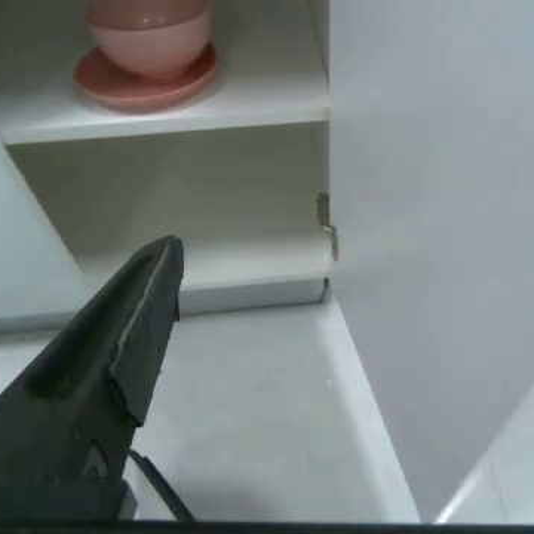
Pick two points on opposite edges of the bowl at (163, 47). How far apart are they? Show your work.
Real size ≈ 11.7 cm
Endpoints: (107, 55), (208, 41)
Size in the image = √((208 - 107)² + (55 - 41)²) = 102 px
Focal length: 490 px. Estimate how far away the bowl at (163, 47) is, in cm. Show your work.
Depth = focal length × real size / size in the image = 490 × 11.7 / 102 = 56.2 cm
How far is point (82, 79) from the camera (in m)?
0.572
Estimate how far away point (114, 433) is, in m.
0.085
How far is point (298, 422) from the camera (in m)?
0.748
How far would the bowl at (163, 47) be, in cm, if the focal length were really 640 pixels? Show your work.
Depth = focal length × real size / size in the image = 640 × 11.7 / 102 = 73.4 cm
